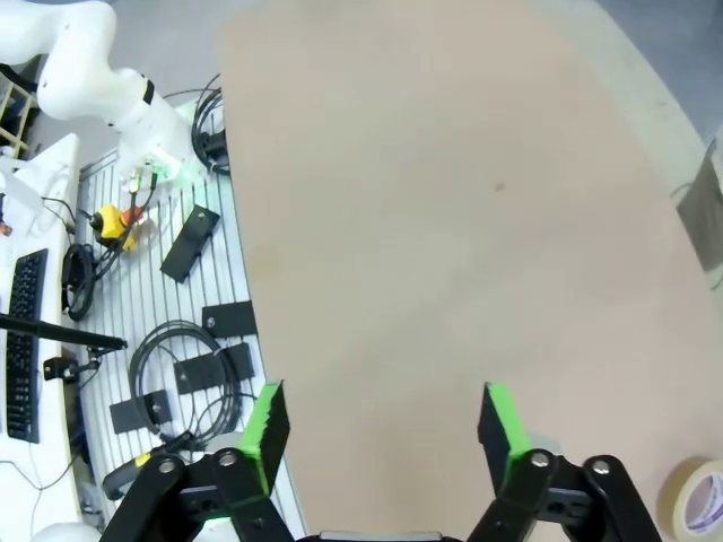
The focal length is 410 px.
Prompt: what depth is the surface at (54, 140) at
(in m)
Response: Approximately 2.101 m.

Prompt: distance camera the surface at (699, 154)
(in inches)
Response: 50.1 in from the camera.

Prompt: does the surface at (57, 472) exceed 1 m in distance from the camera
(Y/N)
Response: N

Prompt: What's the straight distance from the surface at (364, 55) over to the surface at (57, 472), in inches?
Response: ~39.1 in

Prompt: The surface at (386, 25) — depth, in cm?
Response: Somewhere near 61.7 cm.

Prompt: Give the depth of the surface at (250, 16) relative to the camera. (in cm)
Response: I'd say 69.8 cm.

